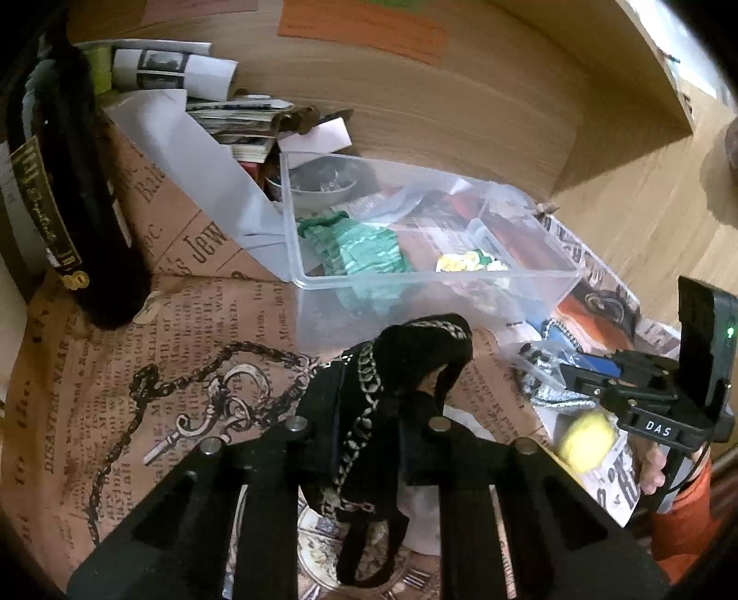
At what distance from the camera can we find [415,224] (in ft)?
1.07

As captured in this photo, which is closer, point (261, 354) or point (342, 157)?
point (261, 354)

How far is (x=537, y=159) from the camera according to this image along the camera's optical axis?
1.309 ft

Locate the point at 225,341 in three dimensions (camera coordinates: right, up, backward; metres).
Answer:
(-0.096, -0.029, -0.172)

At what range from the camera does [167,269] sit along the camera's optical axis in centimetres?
18.8

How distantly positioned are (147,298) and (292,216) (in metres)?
0.14

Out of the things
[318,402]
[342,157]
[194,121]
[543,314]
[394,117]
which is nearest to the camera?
[318,402]

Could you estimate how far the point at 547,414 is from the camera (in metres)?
0.18

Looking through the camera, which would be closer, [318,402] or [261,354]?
[318,402]

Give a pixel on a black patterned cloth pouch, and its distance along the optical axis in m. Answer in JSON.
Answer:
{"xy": [396, 369], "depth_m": 0.097}

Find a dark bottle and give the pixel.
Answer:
(69, 207)

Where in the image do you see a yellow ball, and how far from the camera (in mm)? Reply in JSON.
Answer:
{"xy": [586, 438], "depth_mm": 131}

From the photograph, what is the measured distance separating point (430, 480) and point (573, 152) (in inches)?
23.22

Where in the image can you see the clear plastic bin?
(433, 276)

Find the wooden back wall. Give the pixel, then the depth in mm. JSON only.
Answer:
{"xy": [461, 93], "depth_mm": 298}

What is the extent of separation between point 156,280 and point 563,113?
2.022 ft

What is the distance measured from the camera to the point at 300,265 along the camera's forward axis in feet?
0.42

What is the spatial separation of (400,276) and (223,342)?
124 mm

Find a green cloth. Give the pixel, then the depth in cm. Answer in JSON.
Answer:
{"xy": [360, 249], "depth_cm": 21.7}

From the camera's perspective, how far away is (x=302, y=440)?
0.07m

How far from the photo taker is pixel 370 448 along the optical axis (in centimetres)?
7.9

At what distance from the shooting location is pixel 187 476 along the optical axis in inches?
2.05

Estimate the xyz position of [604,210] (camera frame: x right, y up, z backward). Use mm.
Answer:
(407, 151, -345)
